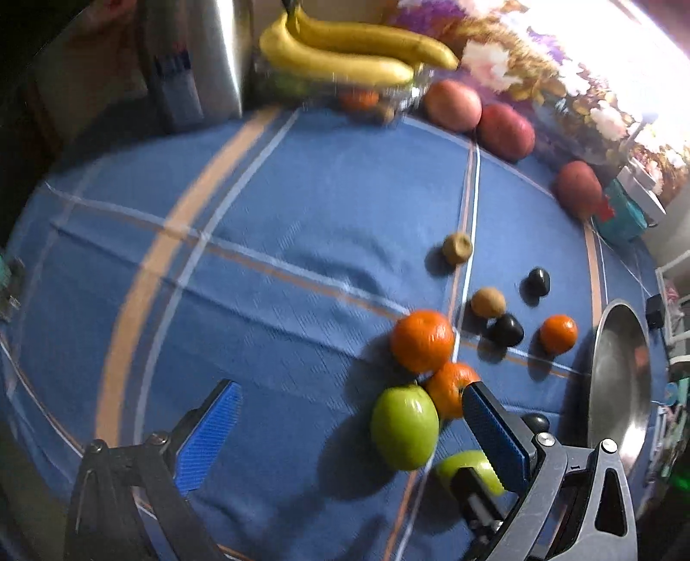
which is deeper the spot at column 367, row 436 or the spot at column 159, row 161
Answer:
the spot at column 159, row 161
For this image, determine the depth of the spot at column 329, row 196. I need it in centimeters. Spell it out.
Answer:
twenty centimetres
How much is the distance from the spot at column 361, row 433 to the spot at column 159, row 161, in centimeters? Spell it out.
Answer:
thirty-two centimetres
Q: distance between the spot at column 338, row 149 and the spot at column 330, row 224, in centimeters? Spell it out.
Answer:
nine centimetres
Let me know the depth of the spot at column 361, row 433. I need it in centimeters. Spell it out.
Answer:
fifteen centimetres
